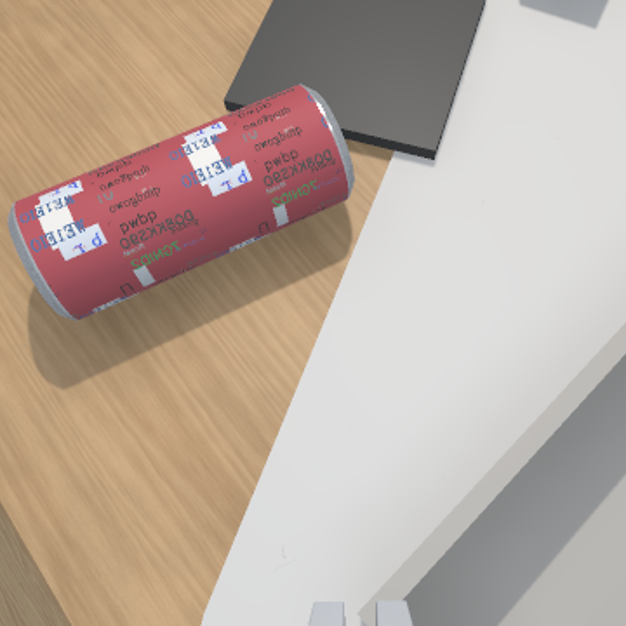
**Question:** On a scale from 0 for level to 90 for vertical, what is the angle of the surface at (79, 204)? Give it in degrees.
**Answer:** 0

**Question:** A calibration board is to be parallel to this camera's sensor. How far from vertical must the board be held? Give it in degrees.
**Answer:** 66

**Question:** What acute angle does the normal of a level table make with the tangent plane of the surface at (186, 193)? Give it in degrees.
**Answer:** 60

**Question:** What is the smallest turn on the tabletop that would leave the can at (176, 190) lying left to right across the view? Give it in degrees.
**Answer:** 26

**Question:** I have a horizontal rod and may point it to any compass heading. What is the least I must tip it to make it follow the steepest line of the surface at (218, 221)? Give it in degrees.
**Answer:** 63

